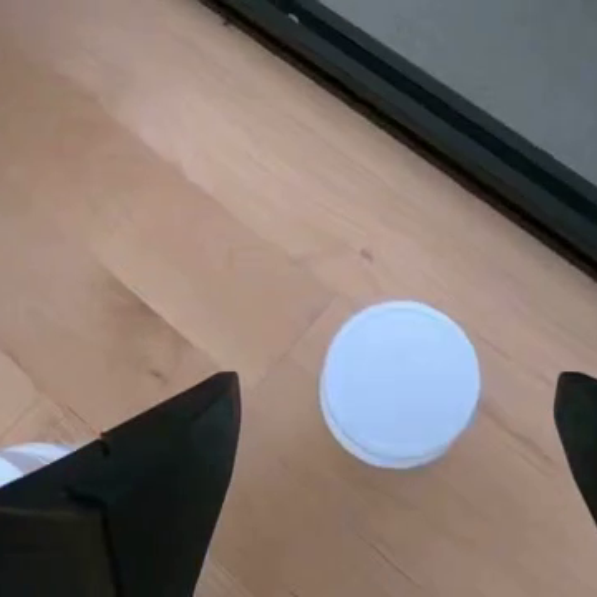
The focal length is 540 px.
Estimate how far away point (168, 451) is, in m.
0.073
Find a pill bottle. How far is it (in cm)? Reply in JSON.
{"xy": [402, 382], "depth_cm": 12.0}
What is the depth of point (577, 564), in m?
0.172
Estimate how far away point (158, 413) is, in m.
0.084
